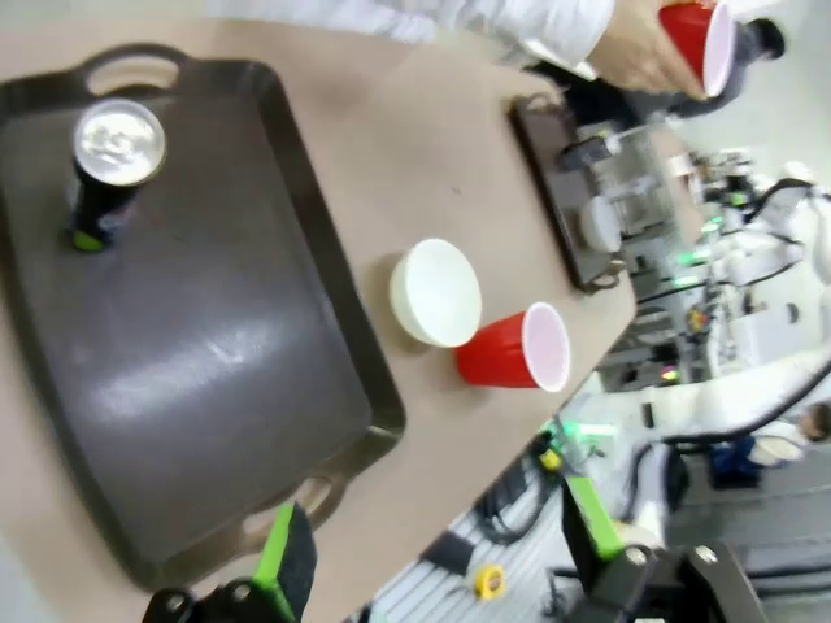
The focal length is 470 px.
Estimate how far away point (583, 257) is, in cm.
87.8
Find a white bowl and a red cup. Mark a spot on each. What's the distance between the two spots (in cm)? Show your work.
White bowl: pixel (434, 284), depth ~ 47.6 cm
Red cup: pixel (523, 351), depth ~ 46.1 cm
Offset in the image plane ~ 11.1 cm
Depth offset = 47.6 - 46.1 = 1.5 cm
Total distance = sqrt(offset in the image plane**2 + depth offset**2) = sqrt(11.1**2 + 1.5**2) = 11.2 cm
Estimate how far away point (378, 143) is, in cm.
51.5
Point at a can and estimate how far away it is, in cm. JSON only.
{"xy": [120, 146], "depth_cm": 19.9}
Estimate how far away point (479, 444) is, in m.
0.548
